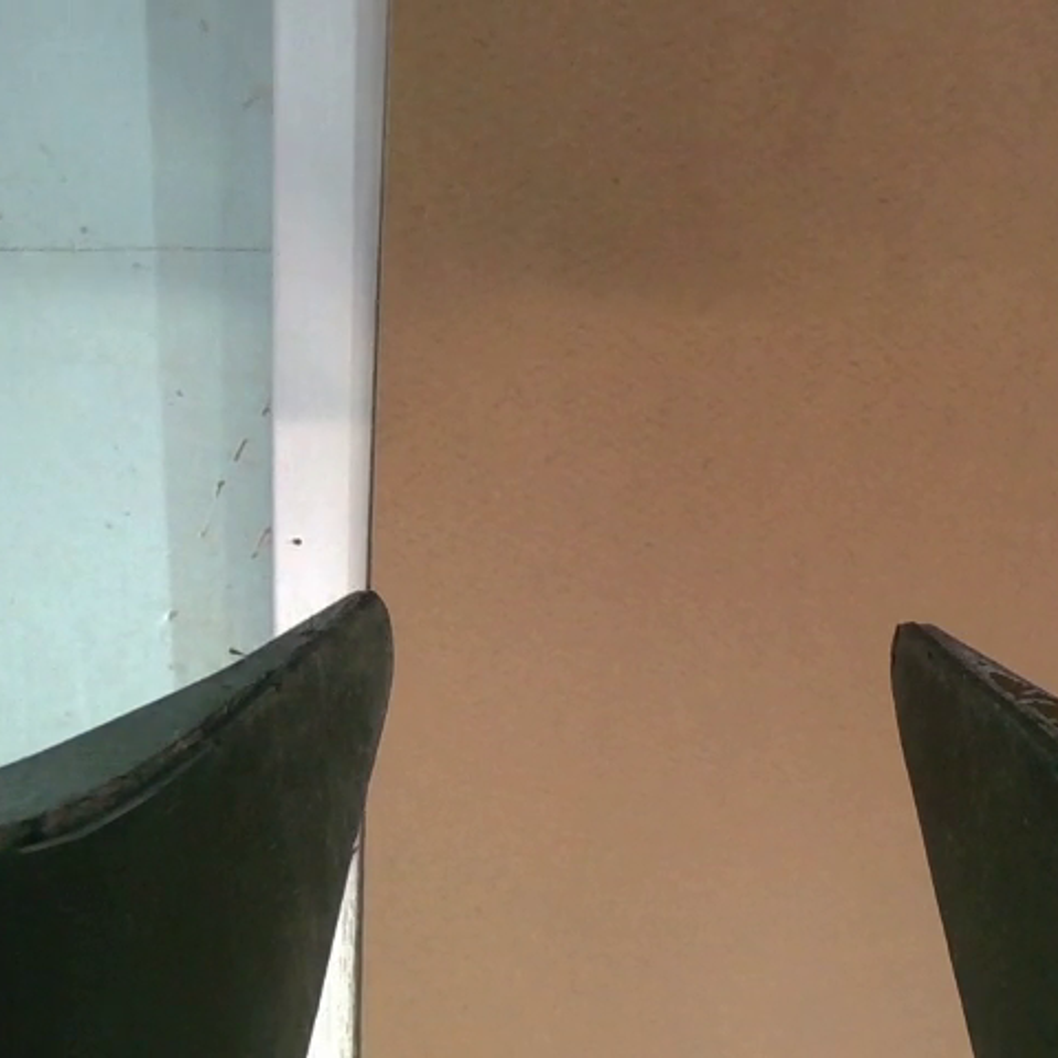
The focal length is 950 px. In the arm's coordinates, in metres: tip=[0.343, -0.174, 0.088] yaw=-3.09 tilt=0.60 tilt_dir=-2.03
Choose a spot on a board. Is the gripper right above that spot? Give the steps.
Board: at (942, 333)
Spot straight below the gripper: (553, 527)
Gap right in the image ≈ 0.090 m
Gap up in the image ≈ 0.034 m
Image right, in the arm's axes = (cos(yaw), sin(yaw)) = (cos(-3.09), sin(-3.09)) = (-0.999, -0.052)
Image up, in the arm's axes = (-sin(yaw), cos(yaw)) = (0.052, -0.999)
Move = gap right × image right + gap up × image up = 0.090 × (-0.999, -0.052) + 0.034 × (0.052, -0.999) = (-0.088, -0.039) m
New position = tip + move = (0.343, -0.174) + (-0.088, -0.039) = (0.255, -0.213) m
Distance to move = √((-0.088)² + (-0.039)²) = 0.096 m
Lined up (within 0.02 m)? 0.096 ≥ 0.02, so no
